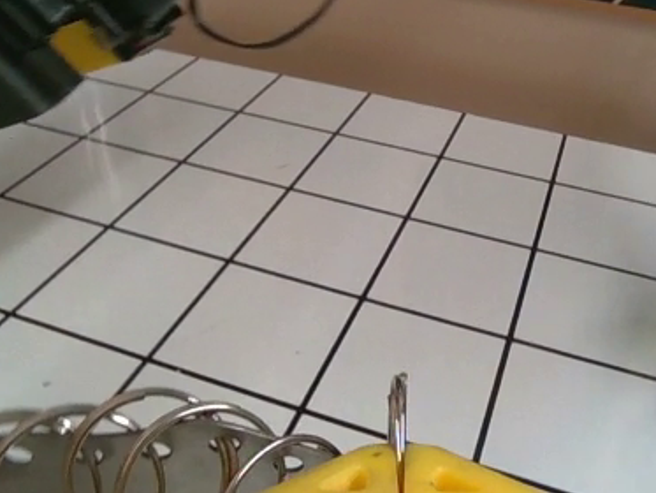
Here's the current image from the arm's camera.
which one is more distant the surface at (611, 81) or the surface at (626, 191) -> The surface at (611, 81)
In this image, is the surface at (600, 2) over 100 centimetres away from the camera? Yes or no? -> No
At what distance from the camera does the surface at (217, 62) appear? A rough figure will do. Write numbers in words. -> Seventy-six centimetres
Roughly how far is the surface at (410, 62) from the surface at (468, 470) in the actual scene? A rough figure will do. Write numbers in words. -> Seventy centimetres
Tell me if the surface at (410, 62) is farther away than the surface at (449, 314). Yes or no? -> Yes
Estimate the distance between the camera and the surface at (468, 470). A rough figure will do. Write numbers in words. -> Eight centimetres
